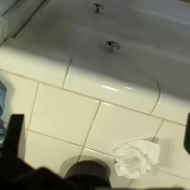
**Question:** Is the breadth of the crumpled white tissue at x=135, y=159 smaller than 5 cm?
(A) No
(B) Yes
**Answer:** (A) No

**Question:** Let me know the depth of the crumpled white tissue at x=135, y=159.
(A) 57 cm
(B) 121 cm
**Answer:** (A) 57 cm

